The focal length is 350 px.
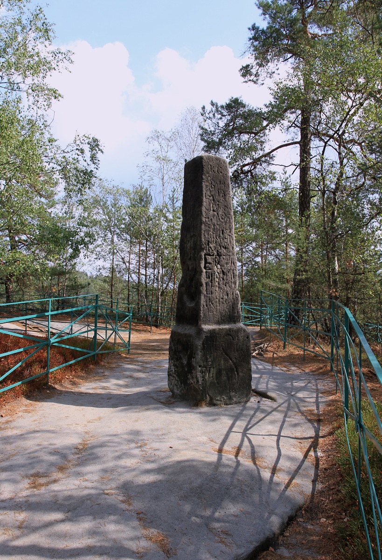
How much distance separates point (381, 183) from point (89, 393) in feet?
22.9

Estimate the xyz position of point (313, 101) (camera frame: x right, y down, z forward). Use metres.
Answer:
(2.97, -4.32, 8.49)

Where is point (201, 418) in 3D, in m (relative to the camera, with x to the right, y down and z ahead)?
(0.12, 1.59, 4.02)

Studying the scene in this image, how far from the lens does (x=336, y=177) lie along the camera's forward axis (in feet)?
26.5

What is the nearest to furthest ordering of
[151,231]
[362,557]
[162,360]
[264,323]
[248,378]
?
[362,557] → [248,378] → [162,360] → [264,323] → [151,231]

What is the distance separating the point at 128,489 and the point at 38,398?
3.02 meters

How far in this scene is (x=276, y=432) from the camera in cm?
379

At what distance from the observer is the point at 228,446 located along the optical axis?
10.9 feet

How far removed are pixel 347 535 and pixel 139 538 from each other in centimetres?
132

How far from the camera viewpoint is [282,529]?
7.72 feet

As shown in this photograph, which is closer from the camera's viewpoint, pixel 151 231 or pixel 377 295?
pixel 377 295

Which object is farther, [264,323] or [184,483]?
[264,323]

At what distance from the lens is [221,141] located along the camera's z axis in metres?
12.1

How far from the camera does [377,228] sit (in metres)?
8.54

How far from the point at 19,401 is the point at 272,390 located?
142 inches

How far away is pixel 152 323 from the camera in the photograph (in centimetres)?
1806

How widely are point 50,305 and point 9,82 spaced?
9.33 m

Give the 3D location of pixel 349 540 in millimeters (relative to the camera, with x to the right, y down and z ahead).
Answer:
(999, 1638, 2203)

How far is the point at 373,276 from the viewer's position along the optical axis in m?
9.02

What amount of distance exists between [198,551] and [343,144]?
29.8 feet

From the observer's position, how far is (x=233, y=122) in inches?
471

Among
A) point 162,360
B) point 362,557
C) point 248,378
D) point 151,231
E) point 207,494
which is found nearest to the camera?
point 362,557
